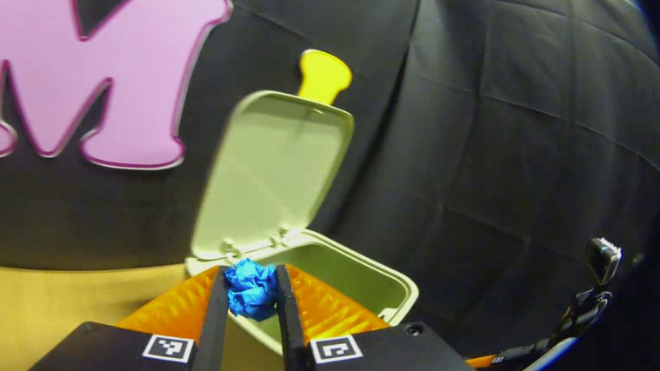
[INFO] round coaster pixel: no round coaster visible
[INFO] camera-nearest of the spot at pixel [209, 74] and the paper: the paper
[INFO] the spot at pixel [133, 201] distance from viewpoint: 0.352 meters
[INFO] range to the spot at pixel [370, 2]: 0.514 meters
